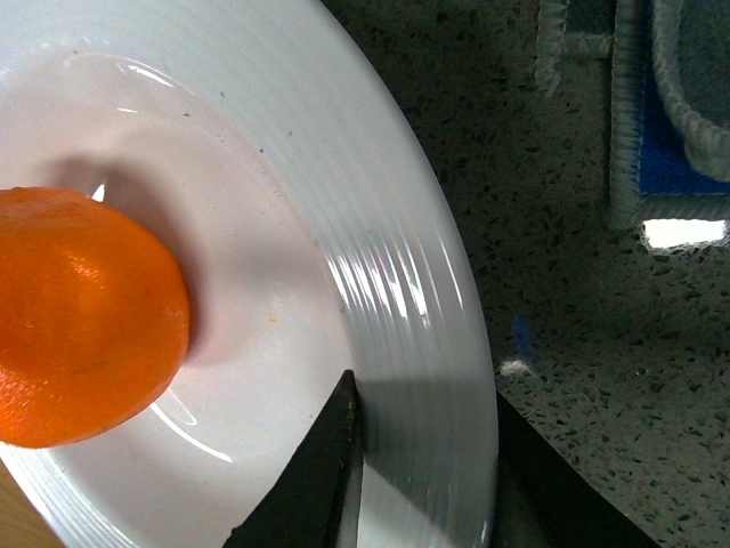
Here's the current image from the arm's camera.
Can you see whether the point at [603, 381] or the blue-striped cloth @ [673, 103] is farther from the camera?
The point at [603, 381] is further.

